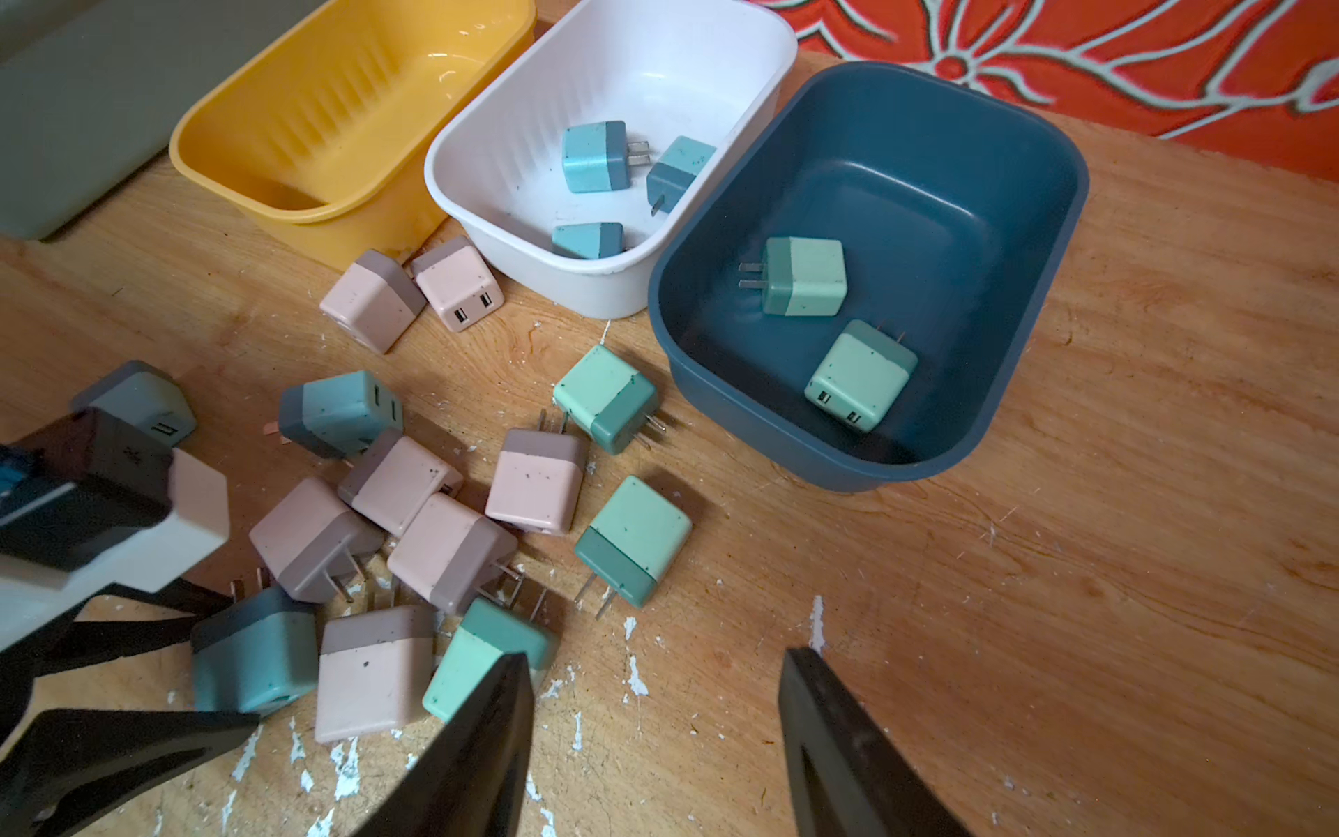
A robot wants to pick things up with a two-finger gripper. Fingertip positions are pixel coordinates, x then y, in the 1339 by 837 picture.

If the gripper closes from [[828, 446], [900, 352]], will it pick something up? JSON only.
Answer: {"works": true}

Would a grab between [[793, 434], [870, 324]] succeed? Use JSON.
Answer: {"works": true}

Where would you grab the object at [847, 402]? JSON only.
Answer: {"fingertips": [[817, 346], [911, 399]]}

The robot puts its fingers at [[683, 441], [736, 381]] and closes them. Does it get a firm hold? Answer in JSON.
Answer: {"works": true}

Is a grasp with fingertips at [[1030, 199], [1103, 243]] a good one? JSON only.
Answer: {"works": false, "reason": "finger_hits_object"}

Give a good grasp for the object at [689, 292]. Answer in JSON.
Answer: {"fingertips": [[948, 319], [1040, 367]]}

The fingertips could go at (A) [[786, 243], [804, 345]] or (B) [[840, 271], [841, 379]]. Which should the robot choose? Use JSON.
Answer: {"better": "A", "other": "blocked"}

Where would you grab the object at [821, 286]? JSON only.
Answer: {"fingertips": [[751, 321], [852, 308]]}

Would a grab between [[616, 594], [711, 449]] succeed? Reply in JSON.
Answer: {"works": false, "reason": "blocked"}

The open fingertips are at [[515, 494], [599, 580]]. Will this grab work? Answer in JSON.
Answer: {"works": false, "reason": "finger_hits_object"}

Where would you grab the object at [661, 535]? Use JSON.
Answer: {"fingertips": [[591, 506], [687, 587]]}

